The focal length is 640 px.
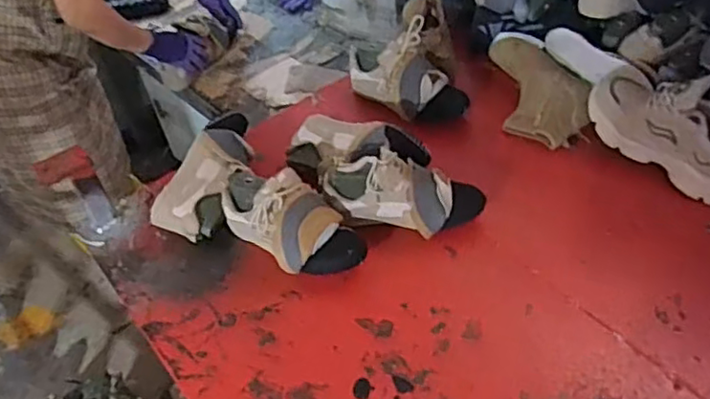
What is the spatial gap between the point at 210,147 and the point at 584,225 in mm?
648

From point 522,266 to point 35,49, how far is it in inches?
44.21

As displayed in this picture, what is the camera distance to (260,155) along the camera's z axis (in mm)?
1201

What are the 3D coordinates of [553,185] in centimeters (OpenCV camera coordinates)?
(34.6, -2.5, 110.2)

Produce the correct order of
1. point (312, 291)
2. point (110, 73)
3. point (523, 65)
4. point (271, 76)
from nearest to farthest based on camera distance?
point (312, 291)
point (523, 65)
point (271, 76)
point (110, 73)

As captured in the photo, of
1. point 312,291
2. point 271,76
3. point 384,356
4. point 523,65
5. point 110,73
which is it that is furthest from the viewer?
point 110,73

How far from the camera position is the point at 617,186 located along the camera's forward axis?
108.7cm

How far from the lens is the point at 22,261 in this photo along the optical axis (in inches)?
82.65

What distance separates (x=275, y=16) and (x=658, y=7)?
105.0cm

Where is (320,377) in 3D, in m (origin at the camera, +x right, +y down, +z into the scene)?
(-0.050, 0.253, 0.911)

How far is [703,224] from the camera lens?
1.006 m

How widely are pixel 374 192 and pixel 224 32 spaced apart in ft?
2.815

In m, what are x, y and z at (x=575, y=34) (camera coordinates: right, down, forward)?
(0.423, -0.315, 1.211)

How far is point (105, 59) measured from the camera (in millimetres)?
2168

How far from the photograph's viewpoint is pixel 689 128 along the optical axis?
1.004 meters

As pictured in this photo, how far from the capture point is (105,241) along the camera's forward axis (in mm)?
1133

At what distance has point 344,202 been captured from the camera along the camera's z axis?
3.426ft

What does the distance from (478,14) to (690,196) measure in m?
0.597

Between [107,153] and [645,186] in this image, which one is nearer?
[645,186]

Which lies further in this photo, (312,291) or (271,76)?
(271,76)

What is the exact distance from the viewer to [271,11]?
72.81 inches

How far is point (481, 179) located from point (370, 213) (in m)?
0.218

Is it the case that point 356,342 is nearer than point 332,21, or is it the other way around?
point 356,342
